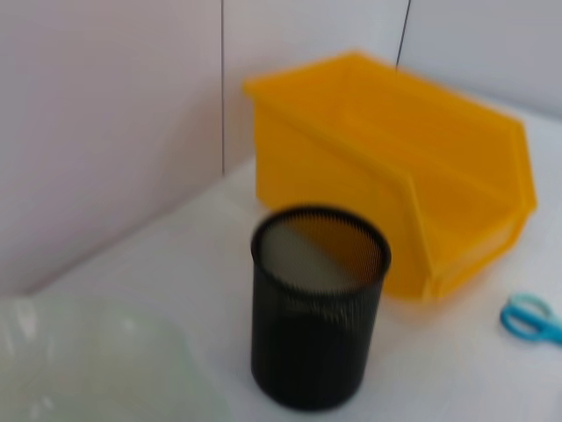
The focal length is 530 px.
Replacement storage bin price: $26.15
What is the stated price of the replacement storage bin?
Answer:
The stated price is $26.15.
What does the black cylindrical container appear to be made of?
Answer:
It appears to be made of metal mesh.
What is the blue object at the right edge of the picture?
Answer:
It appears to be a pair of scissors, with its looped handles in view.
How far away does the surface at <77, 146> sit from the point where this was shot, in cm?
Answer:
39.3
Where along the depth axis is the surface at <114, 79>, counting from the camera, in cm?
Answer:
39.4
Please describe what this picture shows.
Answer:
The picture shows a black mesh pen holder in front of a yellow open-fronted bin on a white surface, with a pale translucent object at the lower left and blue scissor handles at the right.
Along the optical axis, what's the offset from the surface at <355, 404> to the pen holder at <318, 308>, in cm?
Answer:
-5.4
